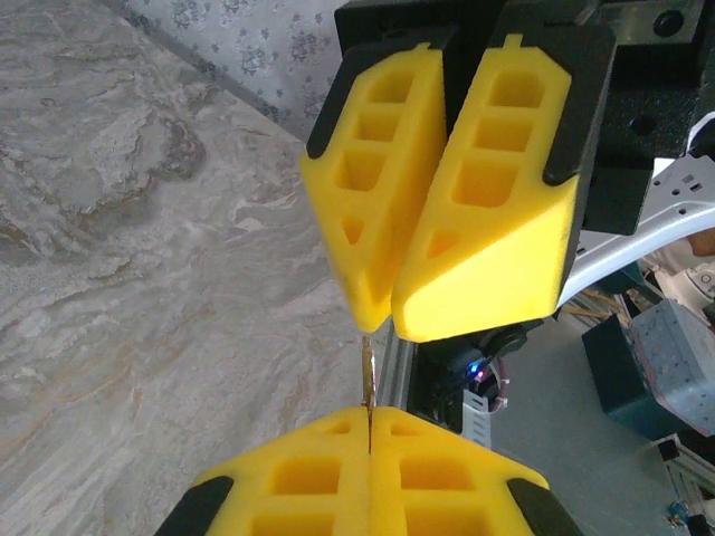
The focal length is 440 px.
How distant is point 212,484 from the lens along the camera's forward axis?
0.062m

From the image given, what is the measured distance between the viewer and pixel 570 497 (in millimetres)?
523

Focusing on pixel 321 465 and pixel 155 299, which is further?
pixel 155 299

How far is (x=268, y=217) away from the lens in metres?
0.527

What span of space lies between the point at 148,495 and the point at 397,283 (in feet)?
0.983

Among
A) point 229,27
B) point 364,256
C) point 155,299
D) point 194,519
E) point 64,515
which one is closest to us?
point 194,519

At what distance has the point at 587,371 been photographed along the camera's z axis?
0.738m

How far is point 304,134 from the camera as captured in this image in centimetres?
74.0

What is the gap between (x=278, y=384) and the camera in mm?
397

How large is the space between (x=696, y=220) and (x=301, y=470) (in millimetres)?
429

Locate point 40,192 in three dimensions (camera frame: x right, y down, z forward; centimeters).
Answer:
(-28.2, -6.7, 37.9)

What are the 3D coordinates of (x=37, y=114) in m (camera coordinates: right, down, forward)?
(-0.321, -0.152, 0.427)

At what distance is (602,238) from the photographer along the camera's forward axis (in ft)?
1.321

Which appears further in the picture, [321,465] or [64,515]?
[64,515]

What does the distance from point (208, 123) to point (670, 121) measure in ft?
1.837

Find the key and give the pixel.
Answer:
[368,369]

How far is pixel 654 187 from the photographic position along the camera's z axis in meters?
0.393

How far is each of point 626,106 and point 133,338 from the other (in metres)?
0.358
